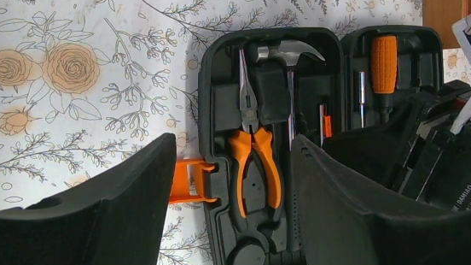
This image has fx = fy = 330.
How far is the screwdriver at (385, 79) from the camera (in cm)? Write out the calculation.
True span ≈ 2.5 cm
Endpoints: (372, 79), (396, 79)
Span in the image = 396 − 372 = 24 px
Depth = focal length × true span ÷ span in the image = 330 × 2.5 ÷ 24 = 34.4 cm
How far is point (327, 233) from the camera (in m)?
0.09
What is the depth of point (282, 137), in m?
0.32
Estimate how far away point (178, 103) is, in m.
0.29
